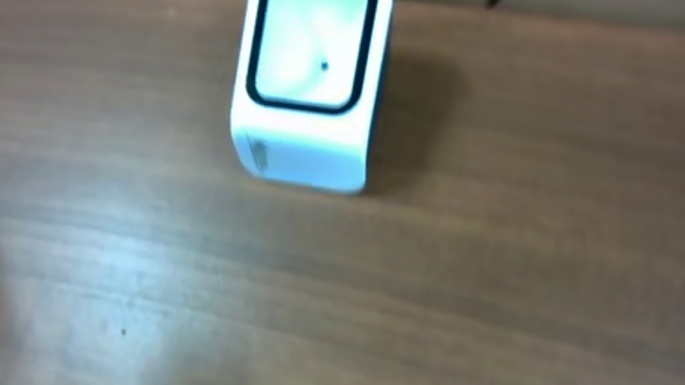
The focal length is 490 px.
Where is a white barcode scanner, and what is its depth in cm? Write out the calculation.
Position in the image: (317, 27)
Endpoints: (238, 71), (379, 92)
Apparent size = sqrt((379 - 238)**2 + (92 - 71)**2) = 143 px
Actual size ~ 8.9 cm
Distance from the camera = focal length * actual size / apparent size = 490 * 8.9 / 143 = 30.5 cm
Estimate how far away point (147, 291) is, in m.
0.35
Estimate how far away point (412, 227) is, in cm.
33.1
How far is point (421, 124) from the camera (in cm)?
35.0
